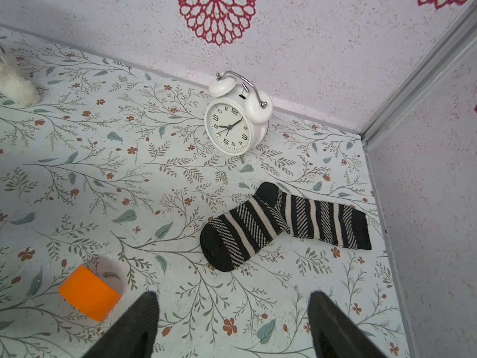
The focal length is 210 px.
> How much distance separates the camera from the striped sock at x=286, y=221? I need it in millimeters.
Roughly 369 mm from the viewpoint.
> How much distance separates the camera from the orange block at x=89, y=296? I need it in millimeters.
Roughly 236 mm from the viewpoint.
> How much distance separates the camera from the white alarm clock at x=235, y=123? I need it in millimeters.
Roughly 372 mm from the viewpoint.
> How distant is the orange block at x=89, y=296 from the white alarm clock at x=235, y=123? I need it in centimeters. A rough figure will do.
31 cm
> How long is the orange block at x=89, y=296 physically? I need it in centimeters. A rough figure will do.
Looks like 6 cm.
